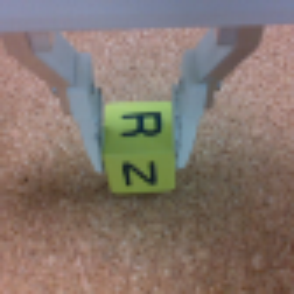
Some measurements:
**To grasp the yellow block, what opening width is needed (meters)?**
0.032 m

**The yellow block — how long is it (meters)?**
0.046 m

**I want to know how far the yellow block is from the camera. (in meters)**
0.175 m

